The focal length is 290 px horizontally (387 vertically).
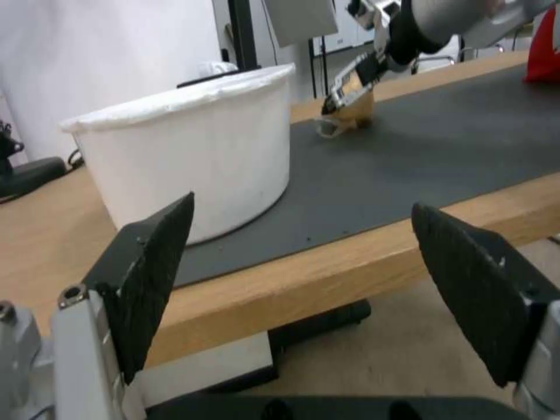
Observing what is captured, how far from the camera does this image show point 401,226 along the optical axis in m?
0.218

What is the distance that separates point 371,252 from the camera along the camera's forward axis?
0.202 meters

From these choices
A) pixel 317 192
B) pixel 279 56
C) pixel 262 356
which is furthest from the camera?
pixel 279 56

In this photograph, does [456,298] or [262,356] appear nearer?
[456,298]

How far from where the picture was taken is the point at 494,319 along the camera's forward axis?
80mm

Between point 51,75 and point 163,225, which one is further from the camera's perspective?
point 51,75

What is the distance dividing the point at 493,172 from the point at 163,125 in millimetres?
284

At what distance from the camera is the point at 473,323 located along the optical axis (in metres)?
0.089

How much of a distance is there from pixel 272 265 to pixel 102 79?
739 mm

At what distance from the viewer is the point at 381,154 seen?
1.116 feet

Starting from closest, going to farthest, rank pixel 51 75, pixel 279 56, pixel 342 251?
pixel 342 251 → pixel 51 75 → pixel 279 56

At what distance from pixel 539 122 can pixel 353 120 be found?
0.225m

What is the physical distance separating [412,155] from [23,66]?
88.9 cm

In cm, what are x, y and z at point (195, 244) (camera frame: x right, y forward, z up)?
(-7.4, 24.9, -2.3)

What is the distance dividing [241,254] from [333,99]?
10.41 inches

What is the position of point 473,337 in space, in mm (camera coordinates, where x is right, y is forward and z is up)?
(62, 89, -31)

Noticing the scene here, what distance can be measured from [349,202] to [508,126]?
9.43 inches

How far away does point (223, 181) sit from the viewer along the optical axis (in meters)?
0.228

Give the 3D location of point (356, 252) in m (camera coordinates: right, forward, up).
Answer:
(0.056, 0.205, -0.023)

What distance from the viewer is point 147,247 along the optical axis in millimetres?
90

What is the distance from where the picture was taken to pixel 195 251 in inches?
9.46

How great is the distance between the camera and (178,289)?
209 mm

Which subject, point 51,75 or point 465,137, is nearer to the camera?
point 465,137
